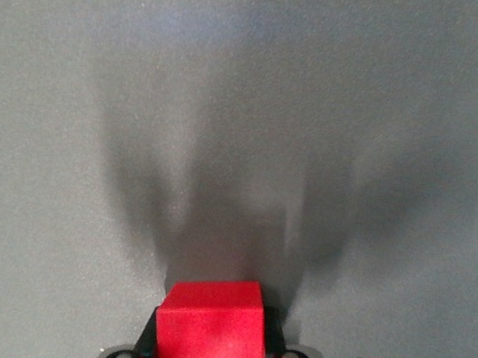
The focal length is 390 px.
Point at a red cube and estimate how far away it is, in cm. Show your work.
Pixel: (212, 350)
Opposite edges: (158, 348), (264, 347)
Span in pixels = sqrt((264 - 158)^2 + (348 - 347)^2) = 106 px
Actual span ≈ 3.5 cm
Distance from the camera = focal length * actual span / span in pixels = 390 * 3.5 / 106 = 12.9 cm
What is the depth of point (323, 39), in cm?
12.2
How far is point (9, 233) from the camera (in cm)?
14.9
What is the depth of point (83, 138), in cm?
13.6
